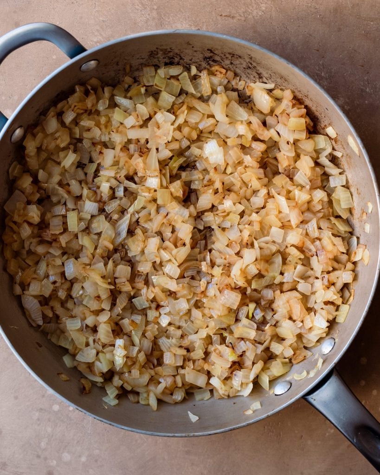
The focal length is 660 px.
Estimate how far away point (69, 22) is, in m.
0.525
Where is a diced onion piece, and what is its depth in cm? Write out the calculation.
Position in the image: (32, 309)
Opposite edges: (24, 293), (40, 324)
Size in the image = sqrt((40 - 24)^2 + (324 - 293)^2) = 35 px
True size ≈ 2.5 cm
Depth = focal length * true size / size in the image = 660 * 2.5 / 35 = 47.1 cm
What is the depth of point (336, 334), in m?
0.470
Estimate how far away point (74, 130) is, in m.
0.485
